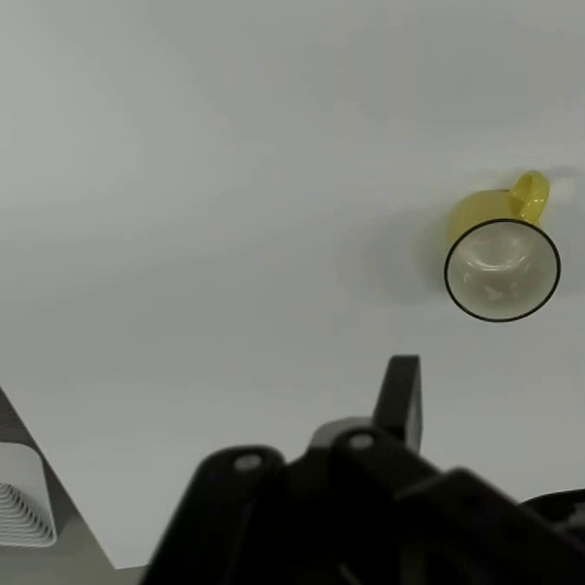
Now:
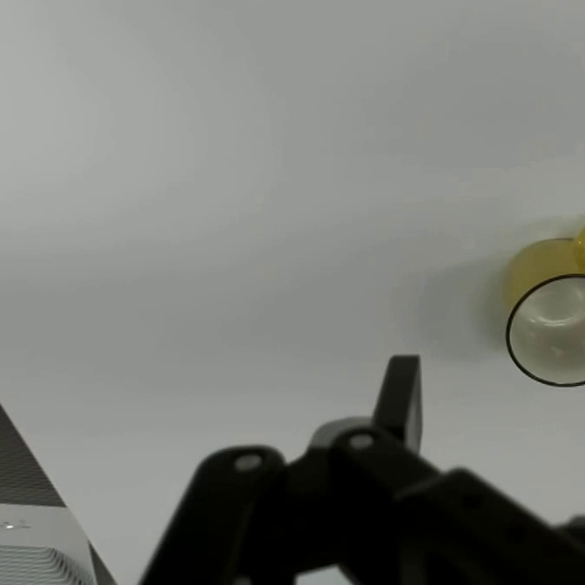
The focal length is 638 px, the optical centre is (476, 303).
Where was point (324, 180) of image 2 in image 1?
[280, 126]
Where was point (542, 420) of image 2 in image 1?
[479, 358]
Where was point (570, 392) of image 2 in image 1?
[500, 327]
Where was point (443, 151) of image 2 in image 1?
[391, 104]
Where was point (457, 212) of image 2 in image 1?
[403, 161]
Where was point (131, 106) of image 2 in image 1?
[97, 47]
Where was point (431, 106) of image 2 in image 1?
[380, 61]
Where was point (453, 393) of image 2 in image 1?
[397, 330]
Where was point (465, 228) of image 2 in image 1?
[410, 176]
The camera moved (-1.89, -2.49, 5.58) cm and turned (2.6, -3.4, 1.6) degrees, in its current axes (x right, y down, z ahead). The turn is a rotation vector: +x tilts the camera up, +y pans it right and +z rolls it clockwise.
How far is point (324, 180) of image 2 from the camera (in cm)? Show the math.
Match in image 1: (280, 126)
Lens distortion: small
With the camera's turn undone = (280, 126) rotated by (-2.6, 3.4, -1.6) degrees = (318, 164)
Shift in y = 164 − 180 = -16 px
Pixels from centre = 164 − 303 = -139 px
Depth = (focal length × move down − pixels from centre × move ahead) / shift = (638 × (-2.49) − (-139) × 5.58) / (-16) = (-1588.62 − (-775.62)) / (-16) = -813 / (-16) = 50.8 cm
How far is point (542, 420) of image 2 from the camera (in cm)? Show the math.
Match in image 1: (479, 358)
Lens distortion: small
With the camera's turn undone = (479, 358) rotated by (-2.6, 3.4, -1.6) degrees = (519, 387)
Shift in y = 387 − 420 = -33 px
Pixels from centre = 387 − 303 = 84 px
Depth = (focal length × move down − pixels from centre × move ahead) / shift = (638 × (-2.49) − 84 × 5.58) / (-33) = (-1588.62 − 468.72) / (-33) = -2057.34 / (-33) = 62.3 cm
